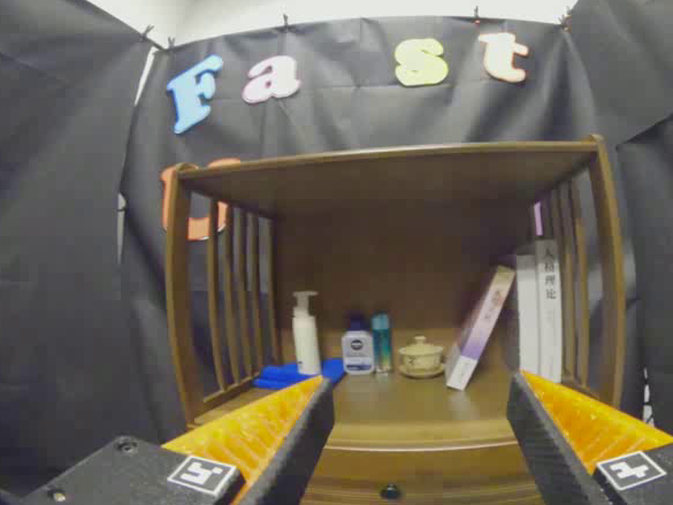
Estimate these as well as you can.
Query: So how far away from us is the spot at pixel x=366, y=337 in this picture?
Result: 69.7 centimetres
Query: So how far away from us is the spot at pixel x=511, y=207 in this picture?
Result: 67.4 centimetres
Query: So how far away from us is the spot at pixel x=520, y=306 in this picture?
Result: 51.7 centimetres
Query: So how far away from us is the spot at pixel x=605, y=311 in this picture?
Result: 33.3 centimetres
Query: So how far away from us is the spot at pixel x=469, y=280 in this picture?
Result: 69.2 centimetres
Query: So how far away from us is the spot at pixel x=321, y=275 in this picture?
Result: 76.6 centimetres
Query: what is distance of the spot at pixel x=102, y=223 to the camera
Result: 117.4 centimetres
